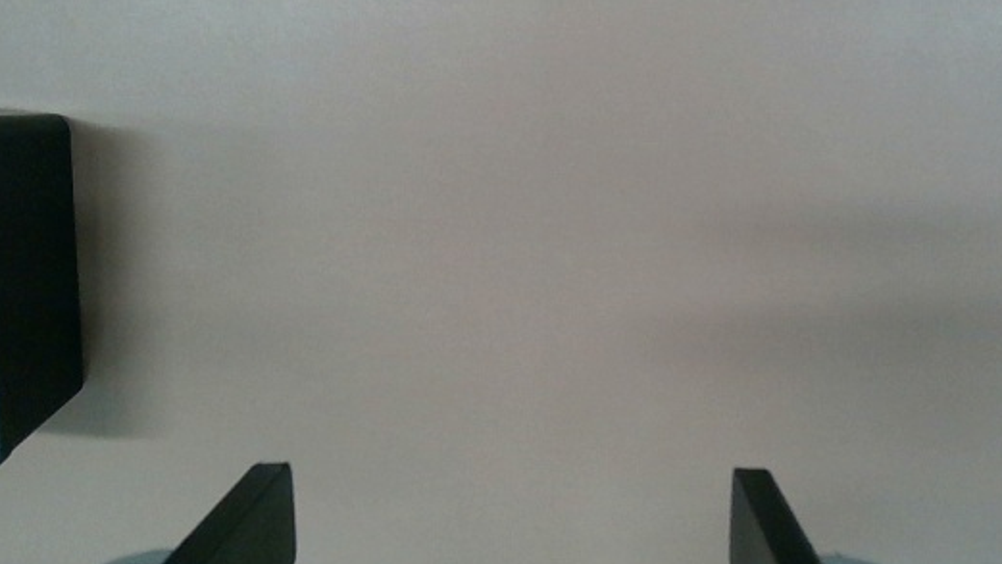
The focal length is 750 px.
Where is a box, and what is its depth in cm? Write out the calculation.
Pixel: (16, 289)
Opposite edges: (17, 112), (17, 447)
Size in pixels = 447 - 112 = 335 px
True size ~ 22.7 cm
Distance from the camera = focal length * true size / size in pixels = 750 * 22.7 / 335 = 50.8 cm
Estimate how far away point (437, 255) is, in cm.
55.7
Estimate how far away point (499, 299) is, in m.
0.563
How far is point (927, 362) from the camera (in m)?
0.566
